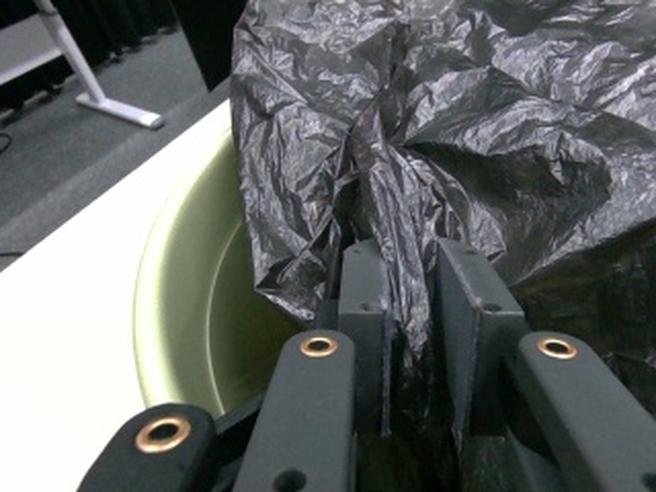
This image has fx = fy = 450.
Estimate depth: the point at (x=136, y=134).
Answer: 189.2 centimetres.
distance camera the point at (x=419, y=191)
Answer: 12.0 centimetres.
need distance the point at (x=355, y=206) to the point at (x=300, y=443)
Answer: 8.3 centimetres.
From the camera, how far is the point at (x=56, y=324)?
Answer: 38.8 centimetres.
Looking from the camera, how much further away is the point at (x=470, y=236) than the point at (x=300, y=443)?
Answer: 6.4 centimetres.
